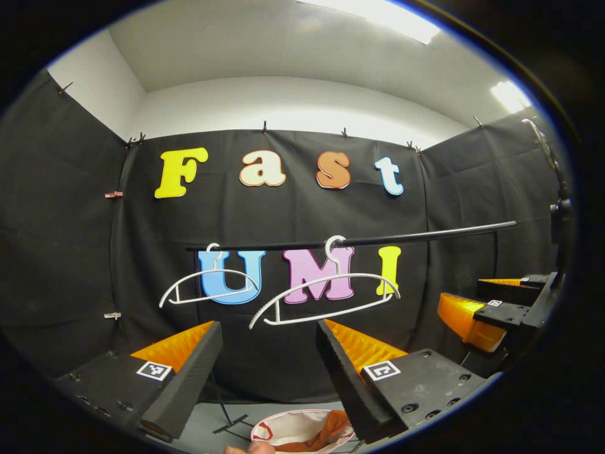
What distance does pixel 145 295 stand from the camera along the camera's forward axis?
0.737m

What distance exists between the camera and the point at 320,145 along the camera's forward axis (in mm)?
1075

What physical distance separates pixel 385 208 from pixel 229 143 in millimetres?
950

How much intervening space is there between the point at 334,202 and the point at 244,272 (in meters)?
0.587

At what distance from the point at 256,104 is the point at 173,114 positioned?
64.6cm

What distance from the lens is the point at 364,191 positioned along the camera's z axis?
105.8 cm

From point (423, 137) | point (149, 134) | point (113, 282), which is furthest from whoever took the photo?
point (423, 137)

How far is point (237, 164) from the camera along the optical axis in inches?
37.43

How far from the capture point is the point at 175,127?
104.3 cm

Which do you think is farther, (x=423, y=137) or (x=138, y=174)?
(x=423, y=137)

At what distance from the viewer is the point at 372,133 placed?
1.284 meters

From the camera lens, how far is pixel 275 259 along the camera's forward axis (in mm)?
880

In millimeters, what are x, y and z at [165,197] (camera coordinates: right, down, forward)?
(-681, -174, 832)

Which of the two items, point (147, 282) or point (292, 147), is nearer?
point (147, 282)

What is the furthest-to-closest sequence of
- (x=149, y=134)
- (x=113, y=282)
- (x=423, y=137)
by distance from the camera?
(x=423, y=137) > (x=149, y=134) > (x=113, y=282)

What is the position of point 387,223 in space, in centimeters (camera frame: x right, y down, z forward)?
(47.7, -2.3, 105.9)

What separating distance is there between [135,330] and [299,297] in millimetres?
928

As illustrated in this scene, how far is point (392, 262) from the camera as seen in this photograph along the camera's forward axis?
100.8 centimetres

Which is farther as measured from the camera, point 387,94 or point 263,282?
point 387,94

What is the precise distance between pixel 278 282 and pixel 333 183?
0.632 metres

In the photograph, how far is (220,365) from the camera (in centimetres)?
73.9

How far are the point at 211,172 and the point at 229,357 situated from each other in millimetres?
1084

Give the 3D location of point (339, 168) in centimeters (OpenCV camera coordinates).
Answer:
(21.5, -36.1, 105.8)
